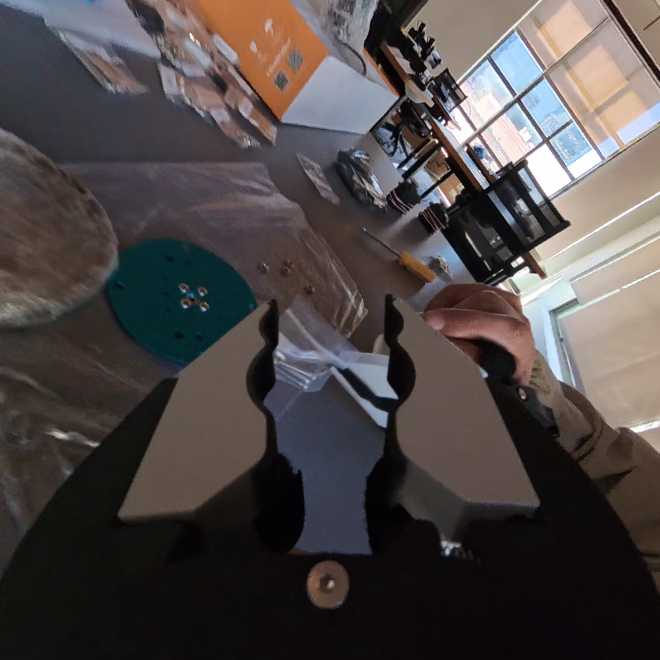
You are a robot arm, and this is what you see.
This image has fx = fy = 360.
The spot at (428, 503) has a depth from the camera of 7 cm.
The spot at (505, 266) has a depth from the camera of 219 cm.
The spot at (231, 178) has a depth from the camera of 29 cm.
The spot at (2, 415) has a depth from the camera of 12 cm.
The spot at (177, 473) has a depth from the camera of 7 cm.
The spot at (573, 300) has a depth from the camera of 480 cm.
